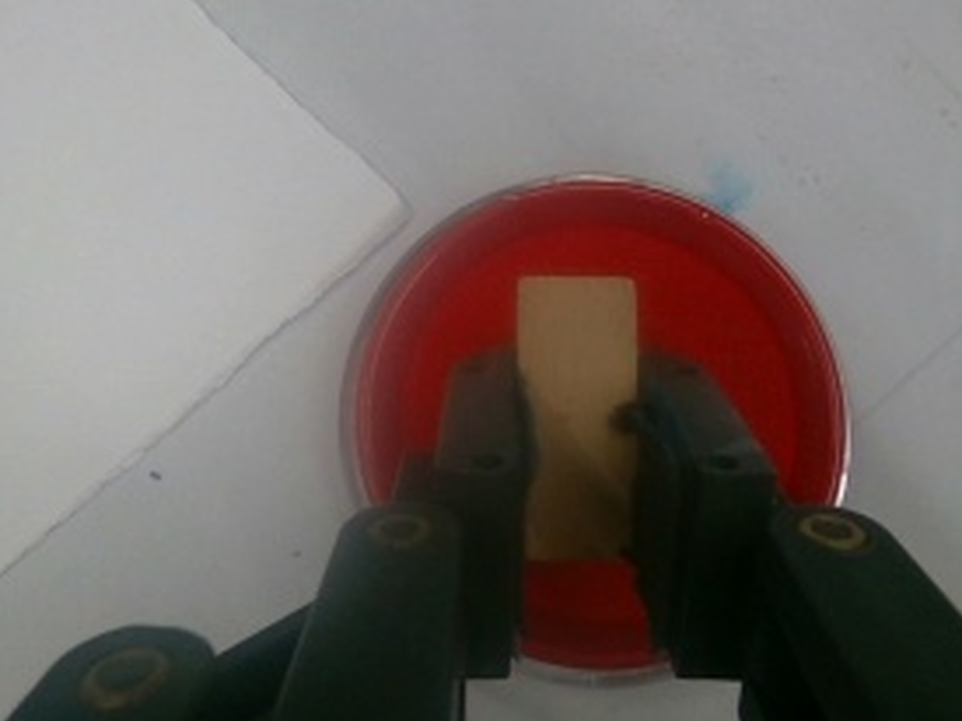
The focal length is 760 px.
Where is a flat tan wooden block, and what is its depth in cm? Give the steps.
Position in the image: (578, 348)
Opposite edges: (577, 278), (577, 558)
Size in the image = 558 - 278 = 280 px
True size ≈ 3.4 cm
Depth = focal length × true size / size in the image = 760 × 3.4 / 280 = 9.2 cm
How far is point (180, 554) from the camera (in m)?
0.12
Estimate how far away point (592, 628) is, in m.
0.11
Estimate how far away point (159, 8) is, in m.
0.14
